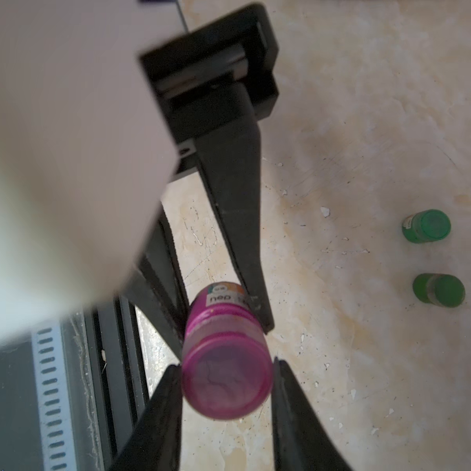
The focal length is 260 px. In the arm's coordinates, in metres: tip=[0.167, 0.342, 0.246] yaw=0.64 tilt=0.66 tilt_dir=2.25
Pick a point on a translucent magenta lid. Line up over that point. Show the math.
Translucent magenta lid: pixel (226, 378)
Where the gripper would land: (224, 377)
Gap right in the image ~ 0.001 m
Gap up in the image ~ 0.000 m
Image right, in the arm's axes = (cos(yaw), sin(yaw)) = (cos(0.64), sin(0.64)) = (0.802, 0.597)
Image up, in the arm's axes = (-sin(yaw), cos(yaw)) = (-0.597, 0.802)
Move = gap right * image right + gap up * image up = 0.001 * (0.802, 0.597) + 0.000 * (-0.597, 0.802) = (0.001, 0.001) m
Target = tip + move = (0.167, 0.342) + (0.001, 0.001) = (0.168, 0.343) m
Distance to move = sqrt(0.001**2 + 0.001**2) = 0.001 m
Already lined up (within 0.02 m)? 0.001 < 0.02, so yes
